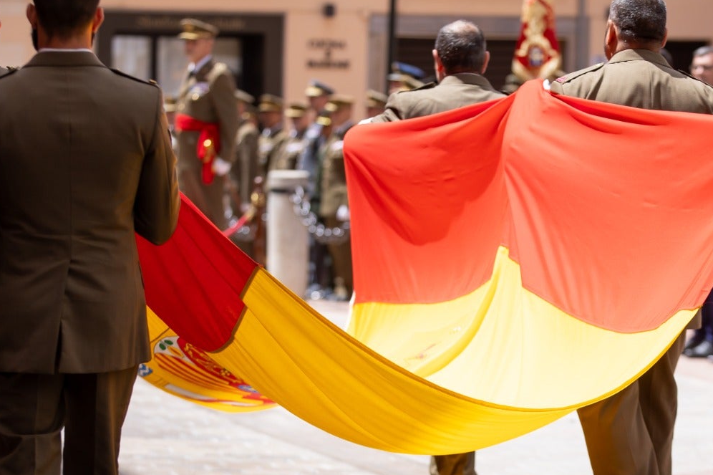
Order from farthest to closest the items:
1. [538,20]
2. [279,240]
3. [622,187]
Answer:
[538,20], [279,240], [622,187]

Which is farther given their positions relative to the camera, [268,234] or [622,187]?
[268,234]

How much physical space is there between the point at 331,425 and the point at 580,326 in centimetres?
102

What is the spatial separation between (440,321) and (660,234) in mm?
1403

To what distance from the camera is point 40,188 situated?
4666 millimetres

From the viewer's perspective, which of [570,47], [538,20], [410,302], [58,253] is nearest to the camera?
[58,253]

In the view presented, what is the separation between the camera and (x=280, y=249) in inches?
657

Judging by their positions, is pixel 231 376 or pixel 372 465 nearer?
pixel 231 376

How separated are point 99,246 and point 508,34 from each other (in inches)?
851

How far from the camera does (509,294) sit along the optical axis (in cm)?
670

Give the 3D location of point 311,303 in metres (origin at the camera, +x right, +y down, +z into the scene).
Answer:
(-0.45, 0.67, 16.64)

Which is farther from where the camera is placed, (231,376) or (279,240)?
(279,240)

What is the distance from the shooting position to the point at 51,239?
15.4ft

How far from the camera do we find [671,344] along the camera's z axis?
5772 millimetres

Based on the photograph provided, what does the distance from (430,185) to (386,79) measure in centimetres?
1803

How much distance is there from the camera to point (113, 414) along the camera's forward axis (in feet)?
16.0

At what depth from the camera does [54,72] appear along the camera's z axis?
4.71 m

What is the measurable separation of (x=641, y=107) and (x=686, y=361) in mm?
6335

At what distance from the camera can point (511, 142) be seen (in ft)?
22.2

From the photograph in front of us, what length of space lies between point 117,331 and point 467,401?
4.59ft

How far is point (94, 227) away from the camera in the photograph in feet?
15.5

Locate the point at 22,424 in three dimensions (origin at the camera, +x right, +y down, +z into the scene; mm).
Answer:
(-958, 537, 4748)

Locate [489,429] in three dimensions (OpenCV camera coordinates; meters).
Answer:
(0.47, 0.68, 5.81)
